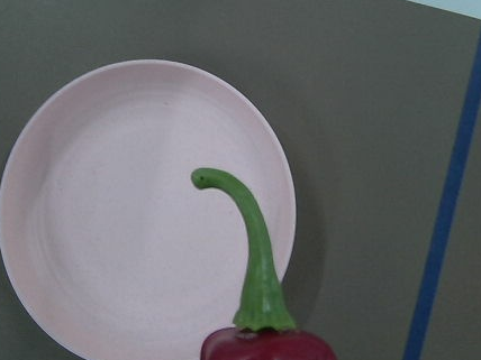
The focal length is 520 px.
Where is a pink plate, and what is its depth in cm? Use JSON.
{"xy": [126, 259], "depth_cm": 36.1}
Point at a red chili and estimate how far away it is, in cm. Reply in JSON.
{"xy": [263, 356], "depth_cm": 13.0}
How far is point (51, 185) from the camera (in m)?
0.371
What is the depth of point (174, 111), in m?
0.369
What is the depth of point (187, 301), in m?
0.351
